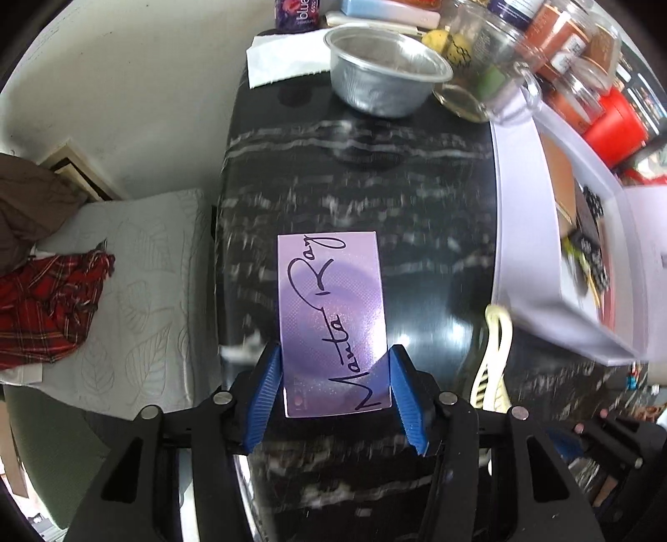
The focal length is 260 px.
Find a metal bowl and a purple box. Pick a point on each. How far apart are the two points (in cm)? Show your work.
Metal bowl: pixel (383, 72), depth ≈ 11.4 cm
Purple box: pixel (329, 283), depth ≈ 11.9 cm
Offset in the image plane ≈ 13.2 cm
Depth offset = 11.9 − 11.4 = 0.5 cm
Straight-line distance = √(offset in the image plane² + depth offset²) = √(13.2² + 0.5²) = 13.2 cm
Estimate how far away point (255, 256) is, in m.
0.136
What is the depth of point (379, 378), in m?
0.111
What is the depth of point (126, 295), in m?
0.377
